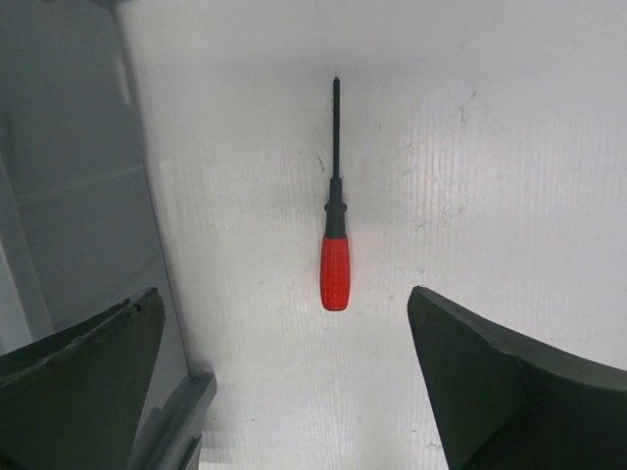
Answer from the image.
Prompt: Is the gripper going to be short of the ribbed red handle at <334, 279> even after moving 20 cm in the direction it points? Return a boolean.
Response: false

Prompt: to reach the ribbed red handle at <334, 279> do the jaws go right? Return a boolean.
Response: true

